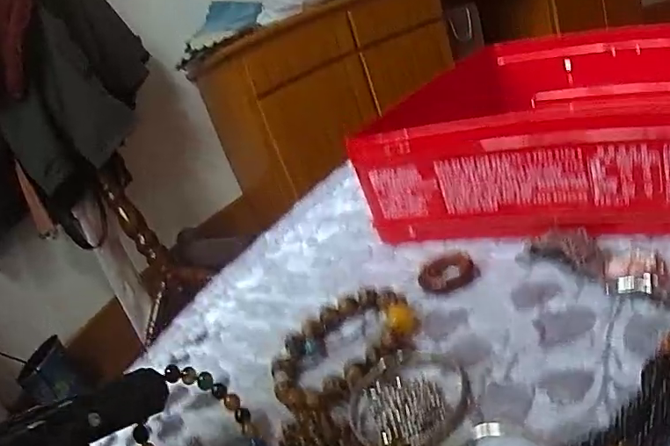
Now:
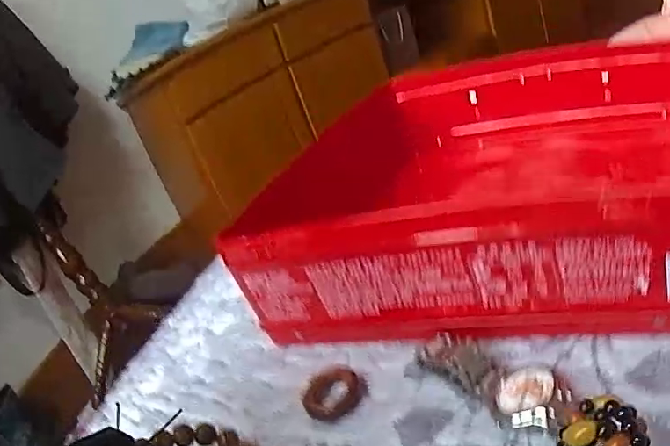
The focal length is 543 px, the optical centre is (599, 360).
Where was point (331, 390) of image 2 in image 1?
[444, 272]
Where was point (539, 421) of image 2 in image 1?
[644, 288]
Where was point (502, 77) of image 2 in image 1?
[595, 49]
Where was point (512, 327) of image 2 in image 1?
[616, 224]
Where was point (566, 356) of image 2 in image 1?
[664, 249]
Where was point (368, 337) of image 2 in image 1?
[480, 234]
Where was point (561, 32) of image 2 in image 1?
hidden
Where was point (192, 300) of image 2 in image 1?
[293, 218]
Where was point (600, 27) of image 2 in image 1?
hidden
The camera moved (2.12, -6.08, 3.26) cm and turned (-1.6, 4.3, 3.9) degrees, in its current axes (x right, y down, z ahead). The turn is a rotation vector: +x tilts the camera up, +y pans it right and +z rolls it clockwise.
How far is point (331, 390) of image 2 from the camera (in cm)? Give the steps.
In image 1: (444, 272)
Lens distortion: too large to triangulate
Depth by eye ≈ 23.1 cm
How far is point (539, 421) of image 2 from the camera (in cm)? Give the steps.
In image 1: (644, 288)
Lens distortion: small
Without the rotation = (644, 288) rotated by (1.6, -4.3, -3.9) degrees = (598, 271)
Parallax in y = 271 - 421 = -150 px
Pixels from centre = 271 - 360 = -89 px
Depth = (focal length × move down - pixels from centre × move ahead) / parallax = (543 × (-6.08) - (-89) × 3.26) / (-150) = (-3301.44 - (-290.14)) / (-150) = -3011.3 / (-150) = 20.1 cm
